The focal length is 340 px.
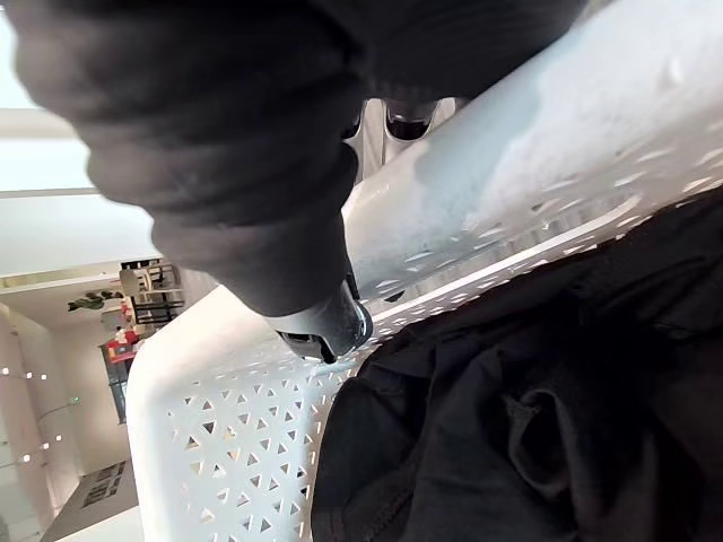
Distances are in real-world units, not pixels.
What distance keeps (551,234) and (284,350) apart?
11.5 centimetres

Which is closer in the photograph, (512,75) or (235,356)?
(512,75)

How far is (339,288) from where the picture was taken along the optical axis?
0.081 m

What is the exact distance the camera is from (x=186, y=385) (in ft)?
0.491

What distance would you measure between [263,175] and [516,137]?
51mm

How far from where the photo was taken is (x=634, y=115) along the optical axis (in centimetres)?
6.2

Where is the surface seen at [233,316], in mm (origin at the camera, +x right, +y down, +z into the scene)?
(-39, 11, 111)

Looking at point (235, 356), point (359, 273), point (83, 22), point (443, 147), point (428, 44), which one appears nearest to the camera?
point (83, 22)

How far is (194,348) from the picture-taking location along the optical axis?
12.4 cm

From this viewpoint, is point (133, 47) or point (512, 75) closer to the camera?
point (133, 47)

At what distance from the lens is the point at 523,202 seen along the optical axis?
0.076m

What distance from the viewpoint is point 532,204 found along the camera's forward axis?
0.078 meters

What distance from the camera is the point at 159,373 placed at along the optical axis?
0.134m

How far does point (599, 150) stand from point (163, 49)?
0.244 feet

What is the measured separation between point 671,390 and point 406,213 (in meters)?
0.112

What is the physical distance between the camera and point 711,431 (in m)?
0.103

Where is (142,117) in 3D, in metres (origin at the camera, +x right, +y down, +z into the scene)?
(-0.025, -0.020, 0.041)
